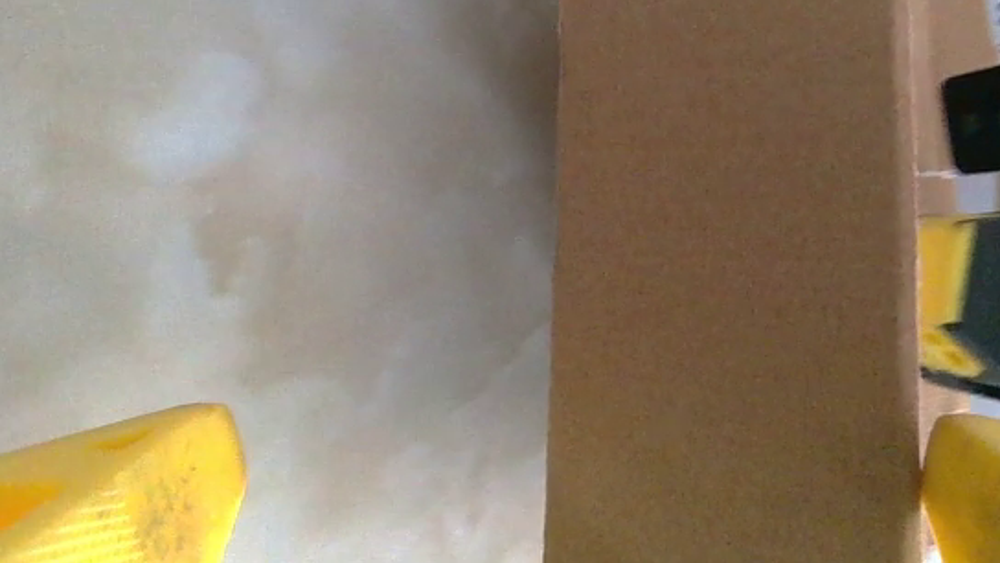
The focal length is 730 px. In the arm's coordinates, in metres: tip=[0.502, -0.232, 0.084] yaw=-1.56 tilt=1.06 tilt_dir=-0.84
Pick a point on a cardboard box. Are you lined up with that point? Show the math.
Cardboard box: at (732, 453)
Going straight down, the gripper lands at: (296, 402)
Error right in the image: about 0.014 m
Error up in the image: about -0.001 m
Image right, in the arm's axes = (cos(yaw), sin(yaw)) = (cos(-1.56), sin(-1.56)) = (0.011, -1.000)
Image up, in the arm's axes = (-sin(yaw), cos(yaw)) = (1.000, 0.011)
Move = error right * image right + error up * image up = 0.014 * (0.011, -1.000) + (-0.001) * (1.000, 0.011) = (-0.001, -0.014) m
Target = tip + move = (0.502, -0.232) + (-0.001, -0.014) = (0.501, -0.246) m
Distance to move = sqrt((-0.001)^2 + (-0.014)^2) = 0.014 m
Lined up (within 0.02 m)? 0.014 < 0.02, so yes
